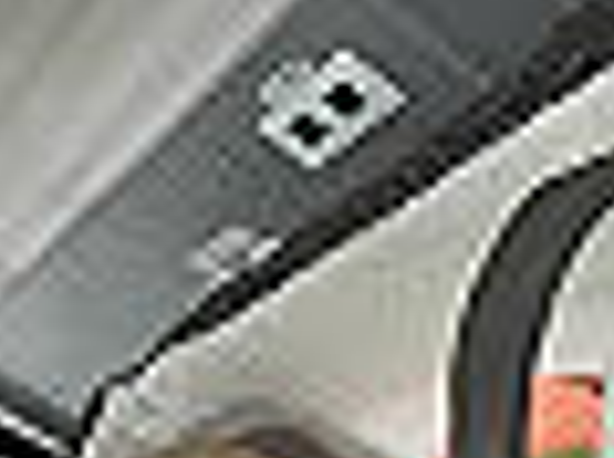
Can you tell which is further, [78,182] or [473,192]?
[78,182]

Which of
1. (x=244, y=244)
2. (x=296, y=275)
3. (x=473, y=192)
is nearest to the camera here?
(x=473, y=192)

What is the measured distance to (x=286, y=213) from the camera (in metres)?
0.44

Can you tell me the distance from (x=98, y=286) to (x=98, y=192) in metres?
0.06

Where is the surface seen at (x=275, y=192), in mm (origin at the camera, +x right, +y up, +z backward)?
(-13, 17, -427)

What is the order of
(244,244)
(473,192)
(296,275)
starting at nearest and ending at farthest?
(473,192) < (296,275) < (244,244)

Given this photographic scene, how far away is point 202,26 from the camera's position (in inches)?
16.98

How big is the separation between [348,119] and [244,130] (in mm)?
53

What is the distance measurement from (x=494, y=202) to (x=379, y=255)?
53mm

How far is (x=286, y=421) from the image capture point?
0.43 meters

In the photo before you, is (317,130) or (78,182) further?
(78,182)

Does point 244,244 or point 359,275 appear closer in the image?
point 359,275

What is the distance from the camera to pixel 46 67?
497 mm

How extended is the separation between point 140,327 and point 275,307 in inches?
9.80

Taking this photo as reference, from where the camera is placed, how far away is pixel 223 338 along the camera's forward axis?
1.293 ft

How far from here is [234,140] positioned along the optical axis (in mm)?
410

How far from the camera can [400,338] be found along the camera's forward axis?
346 mm

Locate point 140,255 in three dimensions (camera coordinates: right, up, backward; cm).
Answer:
(-8.8, -1.4, -52.0)

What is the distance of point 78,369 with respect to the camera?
0.68m

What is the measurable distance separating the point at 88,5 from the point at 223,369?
0.602 feet

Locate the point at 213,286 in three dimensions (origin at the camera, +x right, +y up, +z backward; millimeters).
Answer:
(-49, -31, -513)

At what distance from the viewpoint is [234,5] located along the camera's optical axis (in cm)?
41.3
